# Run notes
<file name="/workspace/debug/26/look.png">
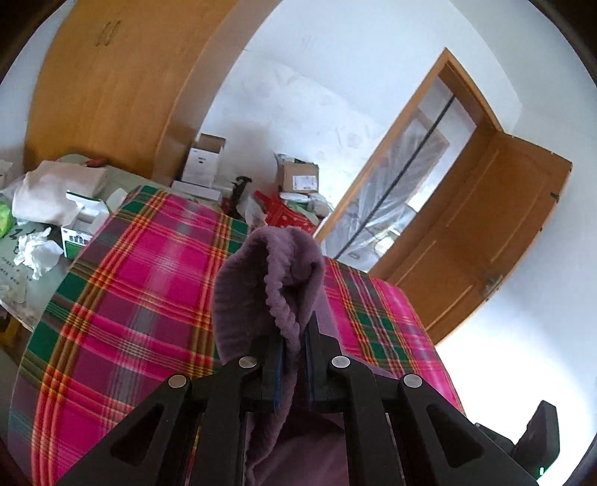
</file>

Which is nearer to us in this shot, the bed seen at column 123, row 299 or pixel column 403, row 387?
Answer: pixel column 403, row 387
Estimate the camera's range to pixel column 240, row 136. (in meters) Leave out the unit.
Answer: 1.119
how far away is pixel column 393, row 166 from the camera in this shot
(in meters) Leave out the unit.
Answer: 1.616
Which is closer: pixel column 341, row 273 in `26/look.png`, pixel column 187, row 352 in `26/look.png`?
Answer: pixel column 187, row 352 in `26/look.png`
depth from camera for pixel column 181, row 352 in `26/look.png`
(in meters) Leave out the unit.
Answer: 0.208
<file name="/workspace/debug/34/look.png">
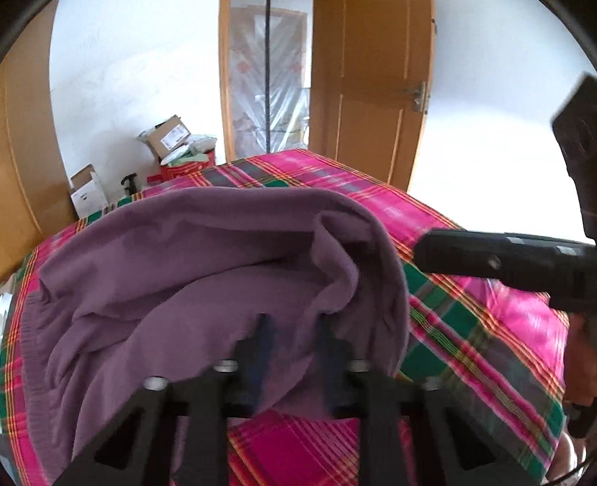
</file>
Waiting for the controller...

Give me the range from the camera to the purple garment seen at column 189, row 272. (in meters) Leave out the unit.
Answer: 0.149
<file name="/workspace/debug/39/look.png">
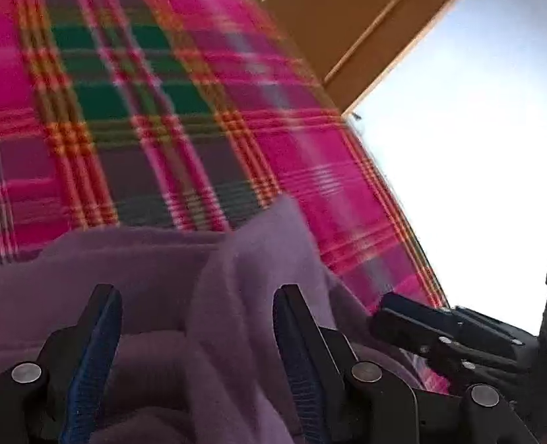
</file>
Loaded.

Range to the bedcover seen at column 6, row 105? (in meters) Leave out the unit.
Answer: 0.223
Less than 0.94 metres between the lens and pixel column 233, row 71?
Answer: yes
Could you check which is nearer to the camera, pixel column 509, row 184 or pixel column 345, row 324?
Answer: pixel column 345, row 324
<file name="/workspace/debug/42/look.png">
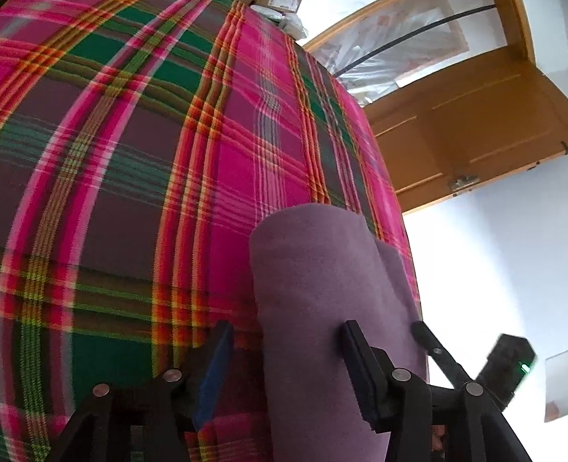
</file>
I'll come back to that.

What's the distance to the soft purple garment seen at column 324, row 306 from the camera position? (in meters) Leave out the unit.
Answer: 0.119
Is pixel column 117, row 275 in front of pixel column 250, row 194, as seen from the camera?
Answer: yes
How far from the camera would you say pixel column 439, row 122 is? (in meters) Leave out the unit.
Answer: 1.302
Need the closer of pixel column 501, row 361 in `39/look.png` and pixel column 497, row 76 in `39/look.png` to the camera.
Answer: pixel column 501, row 361 in `39/look.png`
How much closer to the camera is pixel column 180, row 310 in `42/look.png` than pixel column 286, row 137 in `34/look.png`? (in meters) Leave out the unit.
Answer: 1.774
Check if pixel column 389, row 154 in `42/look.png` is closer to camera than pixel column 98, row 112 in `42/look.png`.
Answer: no
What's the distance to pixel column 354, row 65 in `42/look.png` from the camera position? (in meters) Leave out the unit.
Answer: 1.520
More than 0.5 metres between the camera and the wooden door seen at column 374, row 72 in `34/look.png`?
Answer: yes
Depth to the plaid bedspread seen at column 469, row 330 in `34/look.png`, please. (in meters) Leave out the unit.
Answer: 0.184
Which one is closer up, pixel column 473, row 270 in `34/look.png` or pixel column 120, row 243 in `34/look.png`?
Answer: pixel column 473, row 270 in `34/look.png`
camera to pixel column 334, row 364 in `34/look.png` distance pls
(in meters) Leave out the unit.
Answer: 0.077
